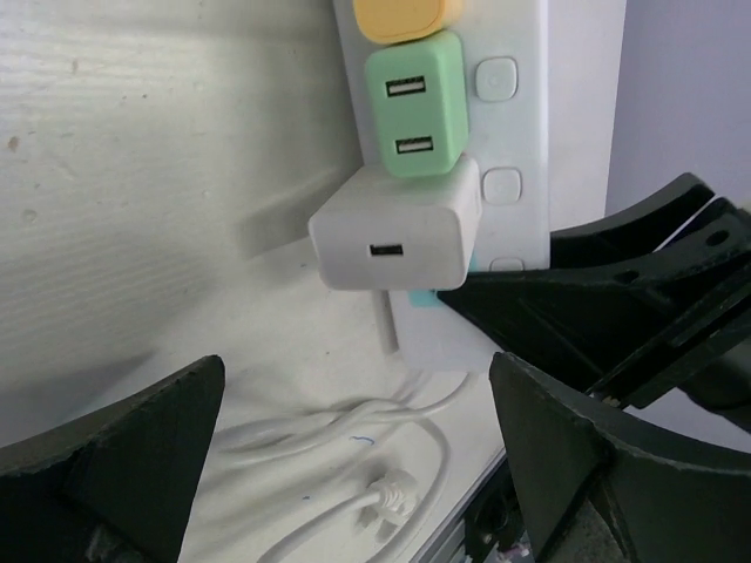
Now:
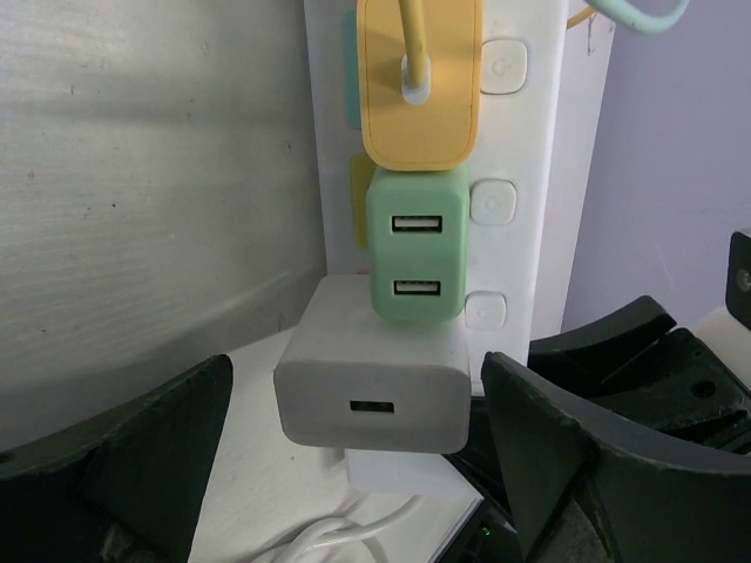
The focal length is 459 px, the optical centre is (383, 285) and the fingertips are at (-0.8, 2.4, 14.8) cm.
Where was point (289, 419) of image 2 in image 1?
[326, 268]
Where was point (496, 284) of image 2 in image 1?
[509, 159]
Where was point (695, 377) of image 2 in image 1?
[712, 230]
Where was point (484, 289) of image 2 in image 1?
[498, 165]
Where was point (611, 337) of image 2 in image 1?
[646, 214]
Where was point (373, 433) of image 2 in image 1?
[390, 274]
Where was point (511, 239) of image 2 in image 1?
[517, 113]
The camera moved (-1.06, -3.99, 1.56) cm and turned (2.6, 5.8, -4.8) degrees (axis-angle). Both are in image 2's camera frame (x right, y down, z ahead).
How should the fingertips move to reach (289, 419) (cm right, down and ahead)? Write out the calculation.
Match in image 1: (326, 268)
Lens distortion: small
With the camera's turn undone = (326, 268) rotated by (-2.6, -5.8, 4.8) degrees = (279, 282)
Shift in y = 282 − 419 = -137 px
Pixels from centre = 282 − 285 = -3 px
Depth = (focal length × move down − pixels from centre × move ahead) ÷ shift = (459 × (-3.99) − (-3) × 1.56) ÷ (-137) = (-1831.41 − (-4.68)) ÷ (-137) = -1826.73 ÷ (-137) = 13.3 cm
Right of the camera = (x − centre x) × depth ÷ focal length = (289 − 383) × 13.3 ÷ 459 = -2.7 cm
Down from the camera = (y − centre y) × depth ÷ focal length = (419 − 285) × 13.3 ÷ 459 = 3.9 cm
Offset = (right, down, depth) − fingertips = (-2.7, 3.9, 13.3) − (-0.8, 2.4, 14.8) = (-1.9, 1.5, -1.5) cm
Between the fingers? yes
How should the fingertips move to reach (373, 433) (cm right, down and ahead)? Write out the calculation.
Match in image 1: (390, 274)
Lens distortion: small
With the camera's turn undone = (390, 274) rotated by (-2.6, -5.8, 4.8) degrees = (344, 293)
Shift in y = 293 − 433 = -140 px
Pixels from centre = 293 − 285 = 8 px
Depth = (focal length × move down − pixels from centre × move ahead) ÷ shift = (459 × (-3.99) − 8 × 1.56) ÷ (-140) = (-1831.41 − 12.48) ÷ (-140) = -1843.89 ÷ (-140) = 13.2 cm
Right of the camera = (x − centre x) × depth ÷ focal length = (373 − 383) × 13.2 ÷ 459 = -0.3 cm
Down from the camera = (y − centre y) × depth ÷ focal length = (433 − 285) × 13.2 ÷ 459 = 4.3 cm
Offset = (right, down, depth) − fingertips = (-0.3, 4.3, 13.2) − (-0.8, 2.4, 14.8) = (0.5, 1.9, -1.6) cm
Between the fingers? yes
